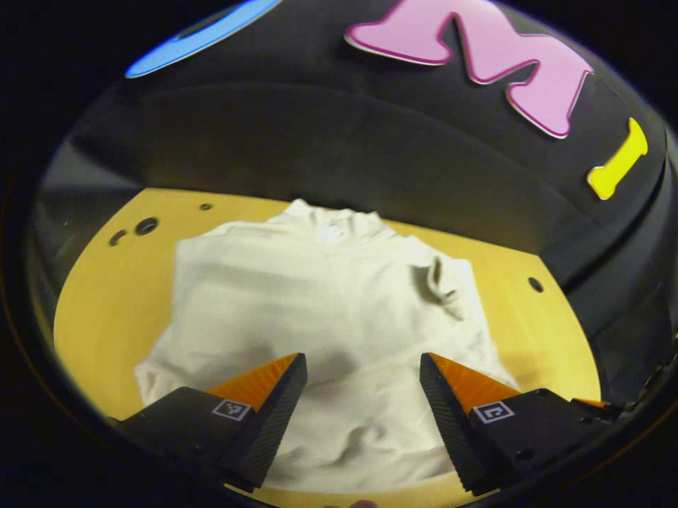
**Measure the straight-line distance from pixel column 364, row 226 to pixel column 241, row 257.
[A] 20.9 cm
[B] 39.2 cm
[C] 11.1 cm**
A

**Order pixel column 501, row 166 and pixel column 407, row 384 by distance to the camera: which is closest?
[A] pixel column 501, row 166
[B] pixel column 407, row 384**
B

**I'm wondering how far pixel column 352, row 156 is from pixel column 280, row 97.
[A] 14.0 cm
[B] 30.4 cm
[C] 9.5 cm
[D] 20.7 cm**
A

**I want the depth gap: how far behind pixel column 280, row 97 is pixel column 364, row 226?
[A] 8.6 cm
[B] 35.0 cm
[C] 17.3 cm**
C

